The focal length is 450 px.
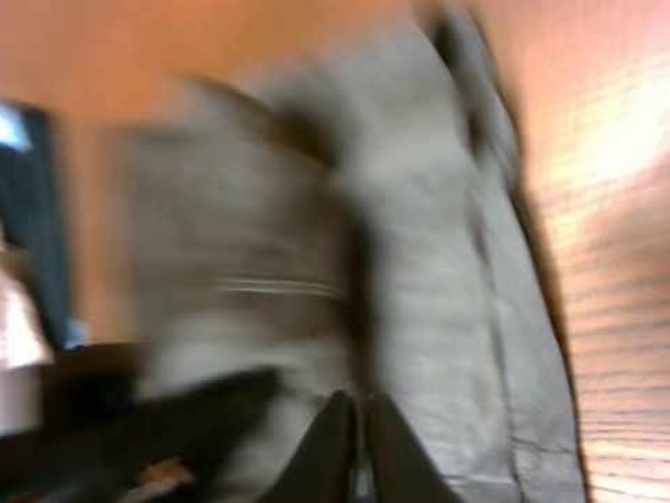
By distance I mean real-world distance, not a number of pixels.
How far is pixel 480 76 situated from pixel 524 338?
0.122 metres

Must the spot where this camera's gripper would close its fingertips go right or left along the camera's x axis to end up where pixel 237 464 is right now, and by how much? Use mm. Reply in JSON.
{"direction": "left", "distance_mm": 43}

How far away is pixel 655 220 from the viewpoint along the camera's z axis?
0.553ft

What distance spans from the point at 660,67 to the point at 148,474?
0.749ft

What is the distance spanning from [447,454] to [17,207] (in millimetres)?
542

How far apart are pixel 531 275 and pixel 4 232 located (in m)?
0.609

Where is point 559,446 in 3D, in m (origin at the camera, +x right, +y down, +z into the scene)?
(0.106, 0.092, 0.206)

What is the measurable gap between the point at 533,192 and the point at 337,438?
0.162 meters

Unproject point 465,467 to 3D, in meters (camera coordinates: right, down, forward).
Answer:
(0.069, 0.113, 0.233)

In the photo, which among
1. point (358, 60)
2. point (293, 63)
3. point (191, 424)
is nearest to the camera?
point (191, 424)

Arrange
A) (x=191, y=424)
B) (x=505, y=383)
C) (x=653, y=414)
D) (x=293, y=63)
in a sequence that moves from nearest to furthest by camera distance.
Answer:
(x=191, y=424), (x=653, y=414), (x=505, y=383), (x=293, y=63)

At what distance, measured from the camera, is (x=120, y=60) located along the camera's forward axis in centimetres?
37.9

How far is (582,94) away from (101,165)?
0.407 m

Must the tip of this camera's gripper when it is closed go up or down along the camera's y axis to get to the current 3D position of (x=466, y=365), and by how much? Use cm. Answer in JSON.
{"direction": "down", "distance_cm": 2.3}

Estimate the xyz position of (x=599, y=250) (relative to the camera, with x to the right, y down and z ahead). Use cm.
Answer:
(11.1, 0.0, 18.3)

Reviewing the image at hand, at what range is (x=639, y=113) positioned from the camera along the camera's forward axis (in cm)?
16.6

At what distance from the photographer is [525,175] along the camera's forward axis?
19.6 centimetres

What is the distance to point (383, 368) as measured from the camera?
0.254m

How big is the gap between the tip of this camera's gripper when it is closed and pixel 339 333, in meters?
0.151

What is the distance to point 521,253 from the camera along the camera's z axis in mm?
200

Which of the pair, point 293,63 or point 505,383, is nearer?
point 505,383

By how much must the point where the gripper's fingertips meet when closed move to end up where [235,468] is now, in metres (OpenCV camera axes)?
(-0.044, 0.050, 0.084)

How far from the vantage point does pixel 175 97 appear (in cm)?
34.3

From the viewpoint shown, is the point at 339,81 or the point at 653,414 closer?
the point at 653,414

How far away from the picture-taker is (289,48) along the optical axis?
0.873ft

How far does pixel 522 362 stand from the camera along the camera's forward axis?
0.686 ft

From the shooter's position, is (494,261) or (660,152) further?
(494,261)
